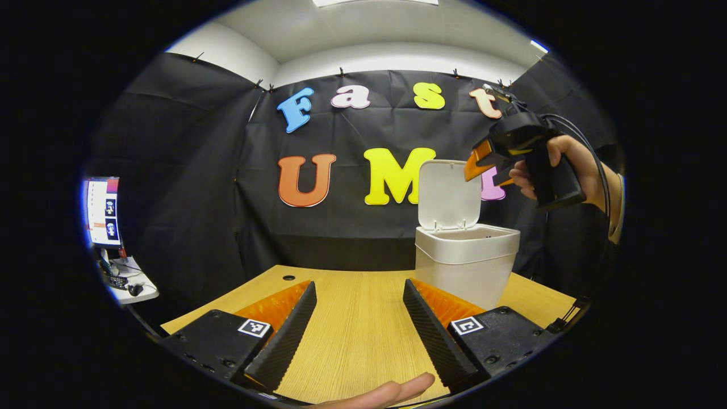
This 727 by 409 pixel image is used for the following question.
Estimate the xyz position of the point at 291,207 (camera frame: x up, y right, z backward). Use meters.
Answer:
(0.002, -0.320, -0.787)

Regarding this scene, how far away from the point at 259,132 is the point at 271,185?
0.373 m

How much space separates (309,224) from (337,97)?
792 millimetres

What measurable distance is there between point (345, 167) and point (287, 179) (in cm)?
28.4

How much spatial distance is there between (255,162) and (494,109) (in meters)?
1.439

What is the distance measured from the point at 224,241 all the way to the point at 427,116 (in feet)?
4.158

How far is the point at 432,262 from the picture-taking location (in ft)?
0.945

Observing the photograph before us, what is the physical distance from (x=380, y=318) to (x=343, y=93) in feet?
3.841

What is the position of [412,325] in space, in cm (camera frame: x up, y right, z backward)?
(-32.2, 12.2, -34.1)

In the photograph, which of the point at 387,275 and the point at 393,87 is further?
the point at 393,87

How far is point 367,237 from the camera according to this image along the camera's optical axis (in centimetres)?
76.0

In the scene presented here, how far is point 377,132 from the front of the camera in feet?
2.673

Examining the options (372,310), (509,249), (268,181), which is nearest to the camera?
(509,249)

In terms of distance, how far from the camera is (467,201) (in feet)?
1.366

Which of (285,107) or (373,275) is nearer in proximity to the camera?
(373,275)

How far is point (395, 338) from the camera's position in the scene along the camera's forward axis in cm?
29.2

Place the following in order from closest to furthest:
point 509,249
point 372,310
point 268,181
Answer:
point 509,249, point 372,310, point 268,181

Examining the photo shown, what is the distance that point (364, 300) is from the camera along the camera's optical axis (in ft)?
1.599

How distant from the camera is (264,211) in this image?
0.779m

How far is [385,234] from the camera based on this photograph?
0.756 meters

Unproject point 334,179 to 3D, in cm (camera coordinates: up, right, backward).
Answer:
(14.8, -12.3, -80.1)

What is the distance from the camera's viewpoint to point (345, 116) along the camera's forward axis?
0.832m

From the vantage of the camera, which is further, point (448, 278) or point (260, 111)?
point (260, 111)
